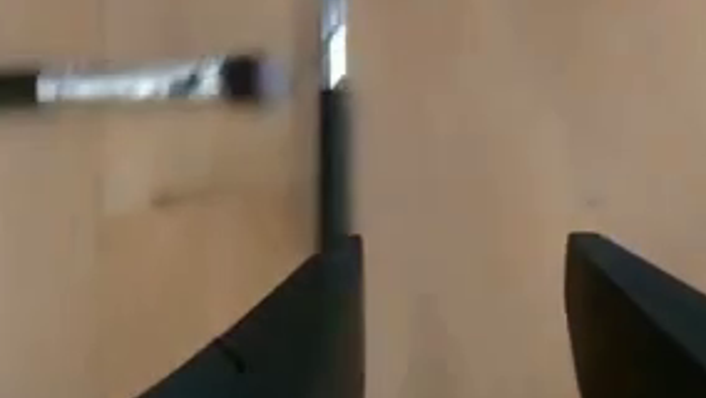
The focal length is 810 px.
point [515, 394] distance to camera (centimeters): 14.2
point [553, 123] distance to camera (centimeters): 15.6
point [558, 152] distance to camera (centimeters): 15.4
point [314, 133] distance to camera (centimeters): 16.4
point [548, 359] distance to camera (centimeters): 14.3
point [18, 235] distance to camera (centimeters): 16.8
